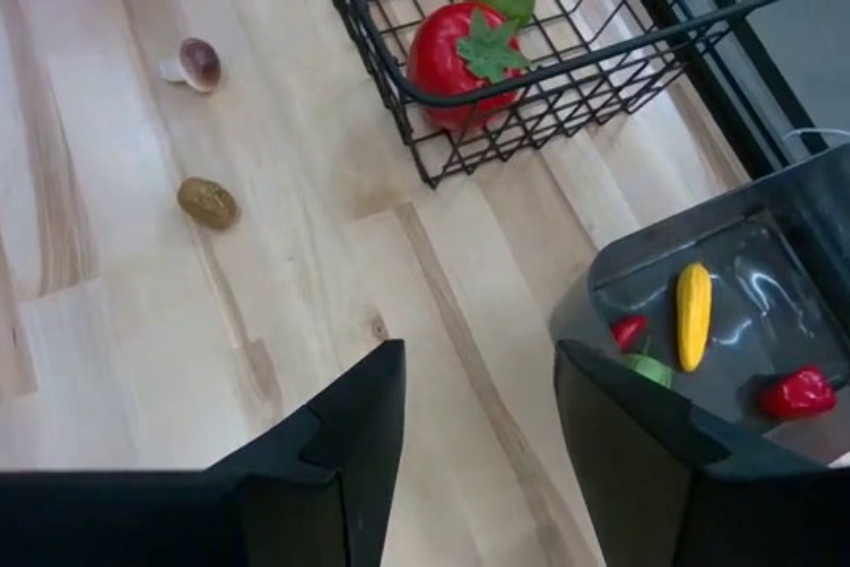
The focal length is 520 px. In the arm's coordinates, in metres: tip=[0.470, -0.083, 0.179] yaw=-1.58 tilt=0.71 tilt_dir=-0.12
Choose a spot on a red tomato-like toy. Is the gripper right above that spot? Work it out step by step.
Red tomato-like toy: pixel (466, 55)
Going straight down, the gripper lands at: (433, 427)
Offset right in the picture ≈ 0.011 m
Offset up in the picture ≈ 0.187 m
Picture right, in the arm's axes = (cos(yaw), sin(yaw)) = (cos(-1.58), sin(-1.58)) = (-0.009, -1.000)
Picture up, in the arm's axes = (-sin(yaw), cos(yaw)) = (1.000, -0.009)
Move = offset right · picture right + offset up · picture up = 0.011 · (-0.009, -1.000) + 0.187 · (1.000, -0.009) = (0.187, -0.013) m
Target = tip + move = (0.470, -0.083) + (0.187, -0.013) = (0.657, -0.096) m
Distance to move = √(0.187² + (-0.013)²) = 0.187 m
Lined up (within 0.02 m)? 0.187 ≥ 0.02, so no
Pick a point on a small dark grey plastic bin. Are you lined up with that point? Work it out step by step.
Small dark grey plastic bin: pixel (819, 306)
Going straight down, the gripper lands at: (433, 427)
Offset right in the picture ≈ 0.250 m
Offset up in the picture ≈ 0.075 m
Picture right, in the arm's axes = (cos(yaw), sin(yaw)) = (cos(-1.58), sin(-1.58)) = (-0.009, -1.000)
Picture up, in the arm's axes = (-sin(yaw), cos(yaw)) = (1.000, -0.009)
Move = offset right · picture right + offset up · picture up = 0.250 · (-0.009, -1.000) + 0.075 · (1.000, -0.009) = (0.073, -0.251) m
Target = tip + move = (0.470, -0.083) + (0.073, -0.251) = (0.543, -0.334) m
Distance to move = √(0.073² + (-0.251)²) = 0.261 m
Lined up (within 0.02 m)? 0.261 ≥ 0.02, so no
